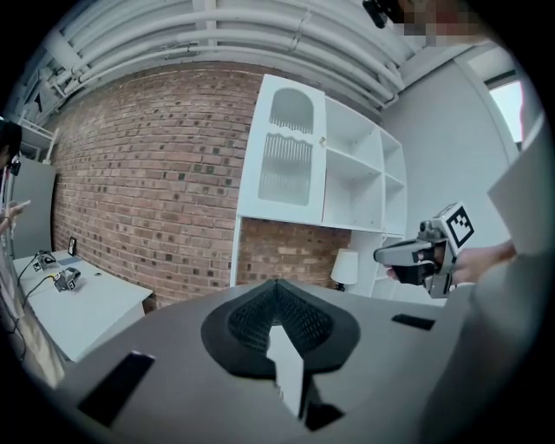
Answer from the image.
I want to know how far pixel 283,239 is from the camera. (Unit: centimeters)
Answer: about 76.3 cm
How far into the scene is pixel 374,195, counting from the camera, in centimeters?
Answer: about 62.2 cm
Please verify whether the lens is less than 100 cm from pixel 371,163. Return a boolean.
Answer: true
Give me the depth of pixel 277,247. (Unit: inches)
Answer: about 29.7 in
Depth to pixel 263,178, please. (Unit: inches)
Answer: about 16.4 in
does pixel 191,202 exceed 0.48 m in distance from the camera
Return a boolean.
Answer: true
